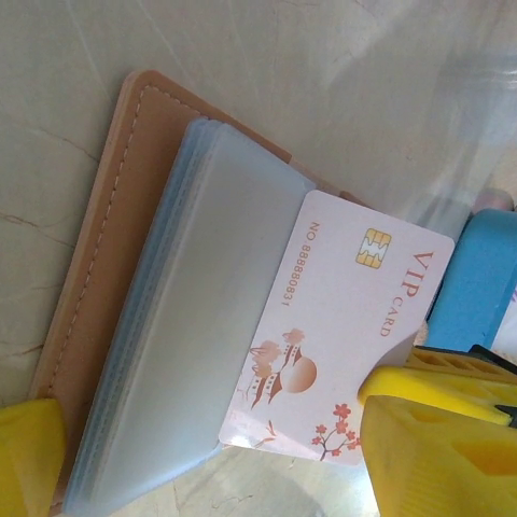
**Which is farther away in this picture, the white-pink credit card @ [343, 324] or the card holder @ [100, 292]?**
the white-pink credit card

